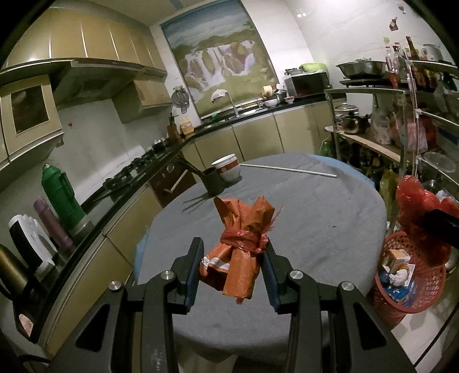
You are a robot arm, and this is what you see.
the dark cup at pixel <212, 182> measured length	122 mm.
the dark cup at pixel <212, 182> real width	77 mm.
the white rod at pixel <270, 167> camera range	783 mm.
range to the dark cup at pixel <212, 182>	726 mm.
